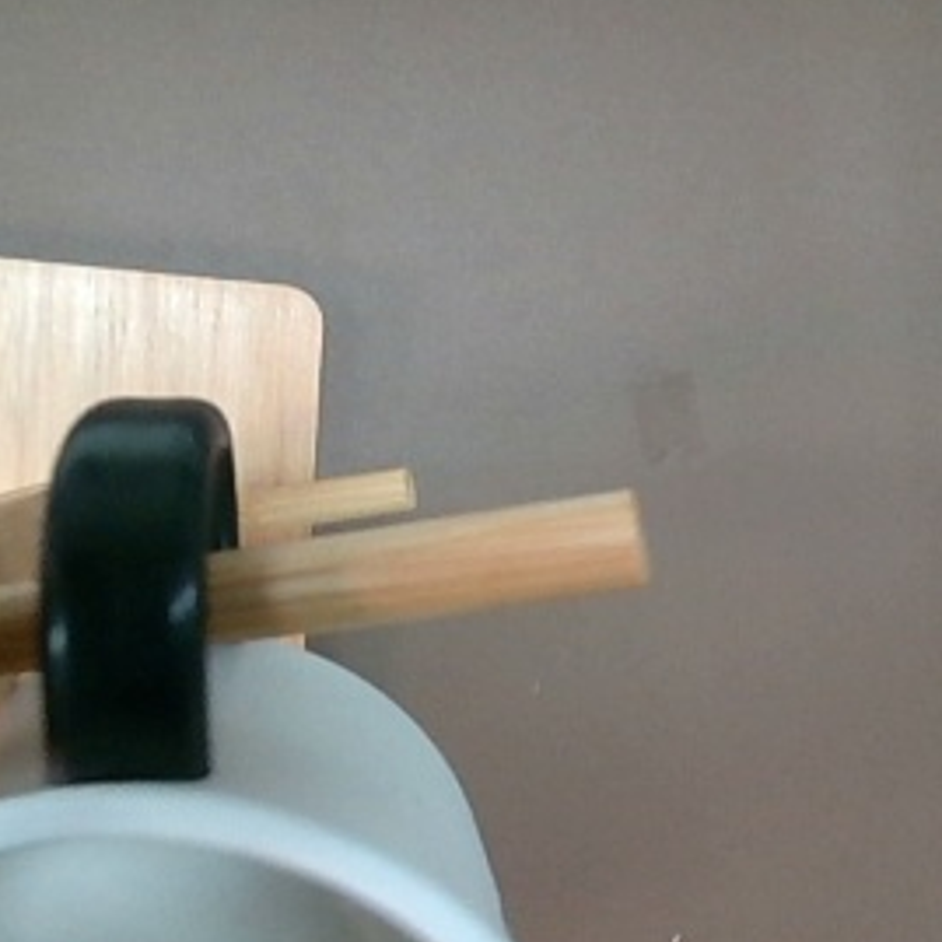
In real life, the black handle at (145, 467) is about 0.04 m long.
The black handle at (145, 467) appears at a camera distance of 0.13 m.
